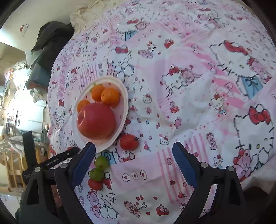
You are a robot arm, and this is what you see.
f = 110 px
**Question:** Planning a pinch grasp: is the small red tomato near [129, 142] narrower than the 7 cm finger gap?
**Answer:** Yes.

**Question:** How far from the camera would you say the pink cartoon-print cloth near [189, 86] is?
**Answer:** Roughly 16.1 cm.

